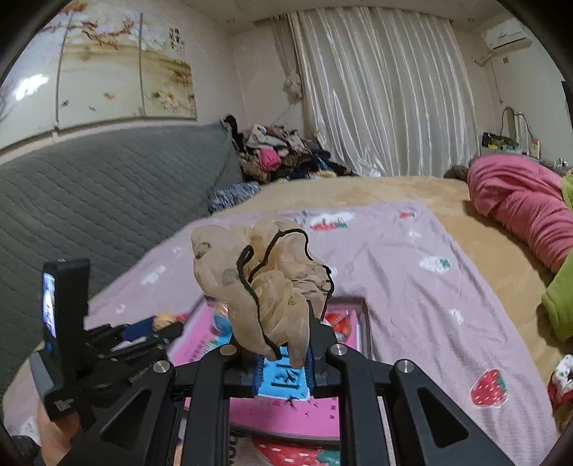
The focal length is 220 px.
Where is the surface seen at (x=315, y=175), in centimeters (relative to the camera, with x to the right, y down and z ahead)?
(25.4, -60.9, 170.8)

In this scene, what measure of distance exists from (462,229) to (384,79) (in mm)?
2241

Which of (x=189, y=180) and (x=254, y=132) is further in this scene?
(x=254, y=132)

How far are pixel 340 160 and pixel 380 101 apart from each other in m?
0.868

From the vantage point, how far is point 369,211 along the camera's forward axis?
2.375ft

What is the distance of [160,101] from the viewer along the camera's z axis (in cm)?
104.5

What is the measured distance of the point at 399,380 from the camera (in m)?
0.056

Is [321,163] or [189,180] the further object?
[321,163]

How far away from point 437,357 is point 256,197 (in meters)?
1.239

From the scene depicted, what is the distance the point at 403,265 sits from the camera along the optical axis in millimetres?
410

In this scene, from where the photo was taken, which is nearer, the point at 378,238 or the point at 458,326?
the point at 458,326

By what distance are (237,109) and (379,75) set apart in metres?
1.668

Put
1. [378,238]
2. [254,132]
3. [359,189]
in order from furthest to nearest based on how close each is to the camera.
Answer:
[254,132]
[359,189]
[378,238]

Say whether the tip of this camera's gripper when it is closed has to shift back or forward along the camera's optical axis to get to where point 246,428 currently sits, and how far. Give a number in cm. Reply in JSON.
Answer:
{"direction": "forward", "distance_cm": 4.9}

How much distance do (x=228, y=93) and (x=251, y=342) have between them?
259.2 centimetres

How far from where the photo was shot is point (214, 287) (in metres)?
0.083

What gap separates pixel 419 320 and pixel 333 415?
7.71 inches

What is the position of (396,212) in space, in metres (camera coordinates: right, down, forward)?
(0.379, -0.127, 0.670)

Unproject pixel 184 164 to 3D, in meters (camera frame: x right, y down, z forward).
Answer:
(-0.551, -0.475, 1.060)

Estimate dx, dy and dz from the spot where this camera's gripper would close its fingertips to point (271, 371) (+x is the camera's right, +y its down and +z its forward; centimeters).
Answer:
(-1.8, 13.0, 14.0)

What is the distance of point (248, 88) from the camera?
7.058 feet

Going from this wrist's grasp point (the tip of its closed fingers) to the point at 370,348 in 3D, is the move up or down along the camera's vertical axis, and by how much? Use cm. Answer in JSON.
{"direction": "down", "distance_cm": 8.7}

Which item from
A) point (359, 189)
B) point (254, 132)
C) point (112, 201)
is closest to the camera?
point (112, 201)

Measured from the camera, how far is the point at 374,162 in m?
2.118

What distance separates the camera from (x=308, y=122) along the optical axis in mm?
2207

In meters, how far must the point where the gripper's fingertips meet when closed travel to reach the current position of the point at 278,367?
0.192

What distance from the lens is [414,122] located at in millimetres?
1847
